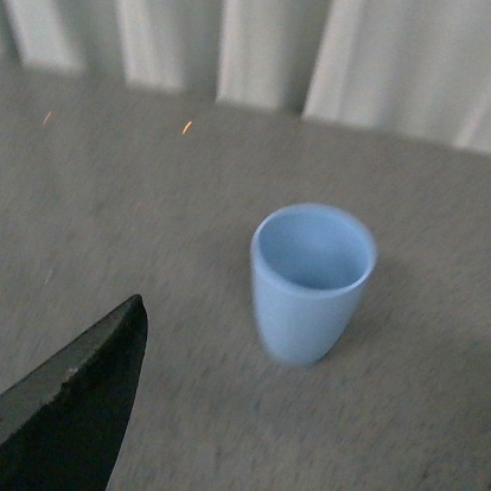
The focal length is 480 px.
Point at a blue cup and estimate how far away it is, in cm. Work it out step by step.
Pixel: (313, 253)
Endpoints: (313, 204), (313, 362)
Size in pixels = 362 - 204 = 158 px
True size ≈ 11.4 cm
Distance = focal length * true size / size in pixels = 480 * 11.4 / 158 = 34.6 cm
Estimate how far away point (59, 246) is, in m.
0.420
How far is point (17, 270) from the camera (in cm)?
39.5
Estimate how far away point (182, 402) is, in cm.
32.3
